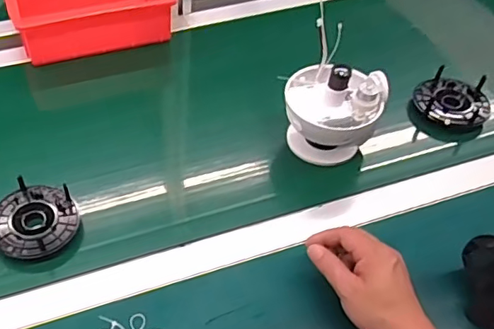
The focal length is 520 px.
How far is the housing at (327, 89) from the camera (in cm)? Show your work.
Opposite edges: (342, 23), (289, 148)
Actual span ~ 17.1 cm
Span in pixels = sqrt((342 - 289)**2 + (148 - 23)**2) = 136 px
Distance from the camera = focal length * actual span / span in pixels = 520 * 17.1 / 136 = 65.4 cm
